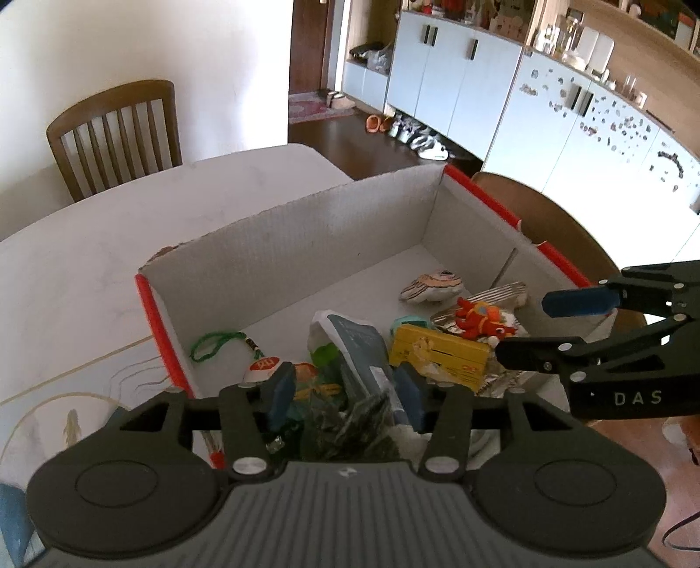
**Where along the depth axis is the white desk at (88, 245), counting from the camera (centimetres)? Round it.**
about 31 cm

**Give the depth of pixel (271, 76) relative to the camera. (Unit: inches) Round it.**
about 39 in

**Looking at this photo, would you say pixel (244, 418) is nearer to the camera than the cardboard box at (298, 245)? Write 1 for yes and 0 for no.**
1

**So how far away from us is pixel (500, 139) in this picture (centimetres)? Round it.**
about 158 cm

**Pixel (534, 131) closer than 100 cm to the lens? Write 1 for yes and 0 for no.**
0

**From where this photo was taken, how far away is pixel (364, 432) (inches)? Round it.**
about 5 in

